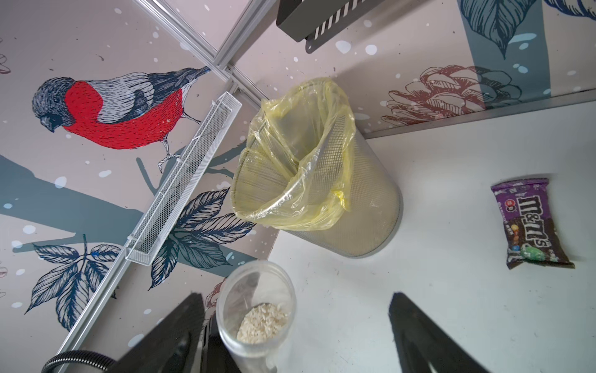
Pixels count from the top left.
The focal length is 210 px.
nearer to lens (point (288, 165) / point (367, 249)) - point (367, 249)
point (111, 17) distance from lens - 0.512 m
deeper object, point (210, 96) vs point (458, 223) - point (210, 96)
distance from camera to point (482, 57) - 0.371 m
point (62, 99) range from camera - 0.467 m
